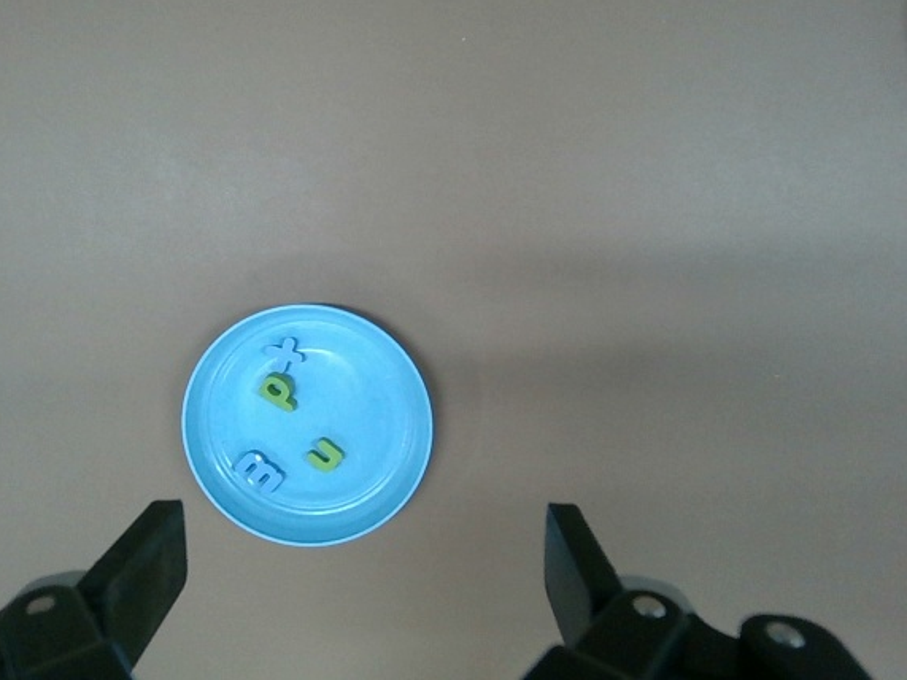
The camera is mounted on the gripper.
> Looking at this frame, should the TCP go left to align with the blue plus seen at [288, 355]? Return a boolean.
True
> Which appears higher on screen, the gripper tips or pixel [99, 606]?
The gripper tips
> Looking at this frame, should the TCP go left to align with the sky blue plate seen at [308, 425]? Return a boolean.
True
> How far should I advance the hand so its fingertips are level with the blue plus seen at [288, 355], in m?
0.330
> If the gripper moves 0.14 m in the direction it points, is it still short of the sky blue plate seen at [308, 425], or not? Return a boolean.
True
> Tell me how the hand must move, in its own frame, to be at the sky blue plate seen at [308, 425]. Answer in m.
0.068 left; 0.066 down; 0.338 forward
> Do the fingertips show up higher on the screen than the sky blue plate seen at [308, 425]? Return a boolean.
False
